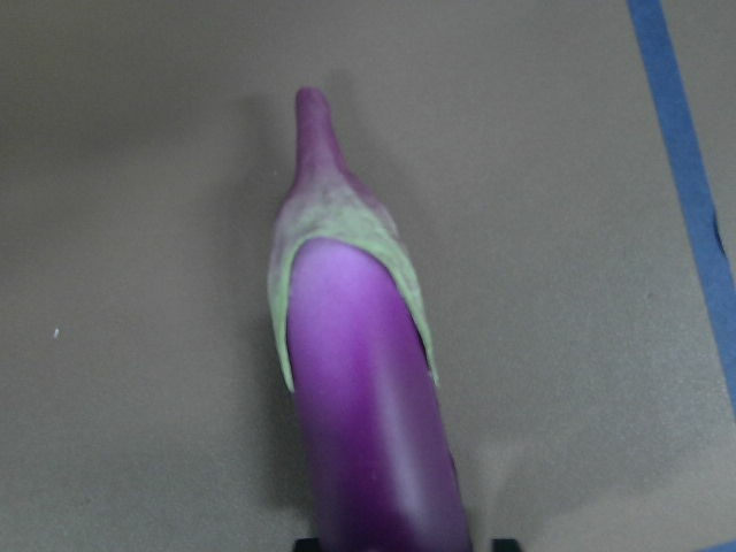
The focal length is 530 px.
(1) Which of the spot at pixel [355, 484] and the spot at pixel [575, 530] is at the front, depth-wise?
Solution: Looks like the spot at pixel [355, 484].
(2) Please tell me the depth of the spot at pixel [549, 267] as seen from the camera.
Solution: 16.3 cm, roughly.
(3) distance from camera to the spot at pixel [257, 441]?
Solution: The depth is 16.3 cm.
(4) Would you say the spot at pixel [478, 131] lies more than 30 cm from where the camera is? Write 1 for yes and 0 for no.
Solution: 0
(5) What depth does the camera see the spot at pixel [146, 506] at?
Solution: About 16.3 cm.
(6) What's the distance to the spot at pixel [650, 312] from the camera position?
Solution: It's about 16.4 cm away.
